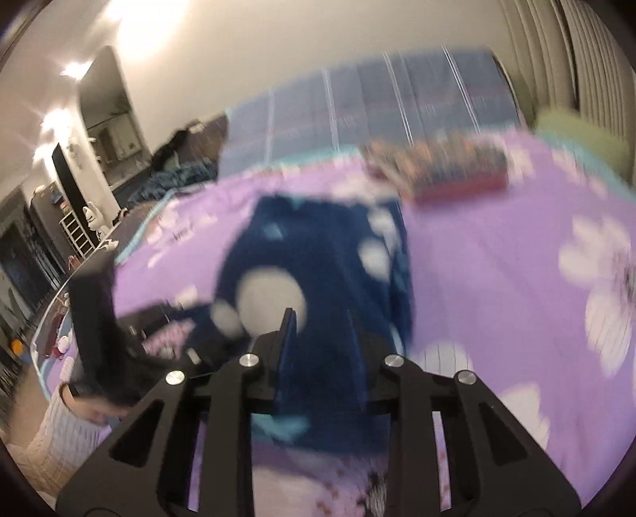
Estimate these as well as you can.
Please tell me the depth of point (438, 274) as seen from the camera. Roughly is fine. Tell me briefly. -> Roughly 9 inches.
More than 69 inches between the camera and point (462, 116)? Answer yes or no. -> No.
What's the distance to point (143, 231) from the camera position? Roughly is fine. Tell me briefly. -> Maybe 30 inches.
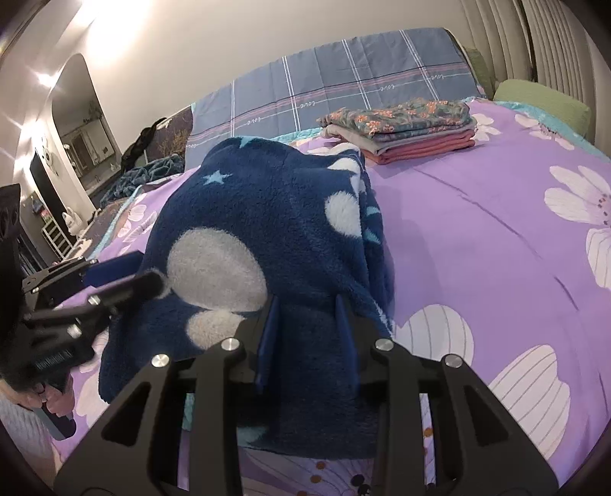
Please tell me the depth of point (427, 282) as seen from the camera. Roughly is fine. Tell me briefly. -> Roughly 6 inches.
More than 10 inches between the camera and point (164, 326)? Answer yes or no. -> No.
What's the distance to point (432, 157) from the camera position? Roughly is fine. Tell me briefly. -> Maybe 12 inches.
